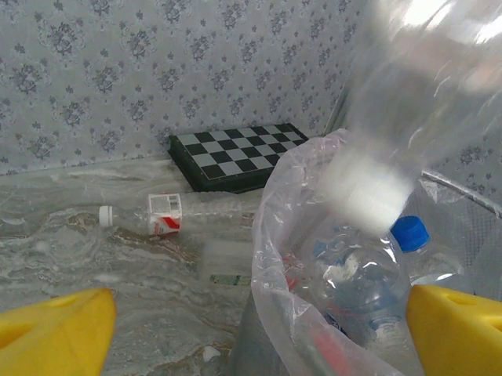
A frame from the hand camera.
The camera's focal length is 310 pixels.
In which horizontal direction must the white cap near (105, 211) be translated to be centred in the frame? right
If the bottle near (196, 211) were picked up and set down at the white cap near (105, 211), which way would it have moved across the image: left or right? left
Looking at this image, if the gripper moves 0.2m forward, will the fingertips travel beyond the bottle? Nope.
